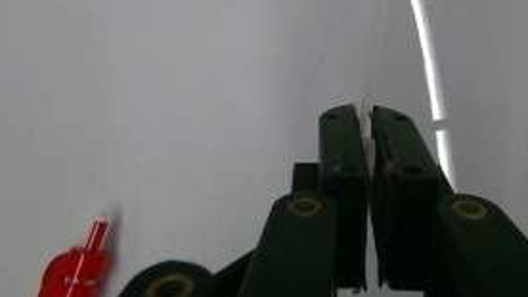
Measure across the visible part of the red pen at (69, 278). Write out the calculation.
Real size ~ 1.6 cm
Endpoints: (47, 270), (97, 288)
Size in the image = sqrt((97 - 47)**2 + (288 - 270)**2) = 53 px
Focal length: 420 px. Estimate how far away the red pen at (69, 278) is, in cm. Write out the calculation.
Distance = focal length * real size / size in the image = 420 * 1.6 / 53 = 12.7 cm
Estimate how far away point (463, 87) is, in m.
0.107
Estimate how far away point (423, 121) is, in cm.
10.4
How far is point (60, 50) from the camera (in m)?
0.149
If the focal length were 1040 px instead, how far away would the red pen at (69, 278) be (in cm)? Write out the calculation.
Distance = focal length * real size / size in the image = 1040 * 1.6 / 53 = 31.4 cm
